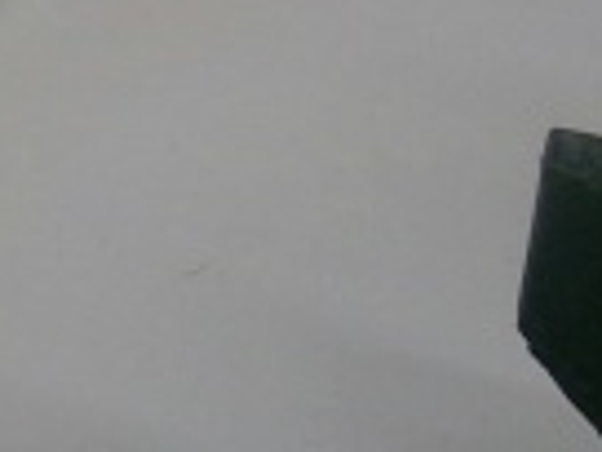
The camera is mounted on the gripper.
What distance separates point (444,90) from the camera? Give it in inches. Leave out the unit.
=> 8.8
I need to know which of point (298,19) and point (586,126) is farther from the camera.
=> point (298,19)
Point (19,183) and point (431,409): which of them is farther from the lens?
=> point (19,183)
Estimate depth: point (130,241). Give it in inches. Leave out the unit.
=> 7.4
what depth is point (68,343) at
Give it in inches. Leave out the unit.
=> 6.7
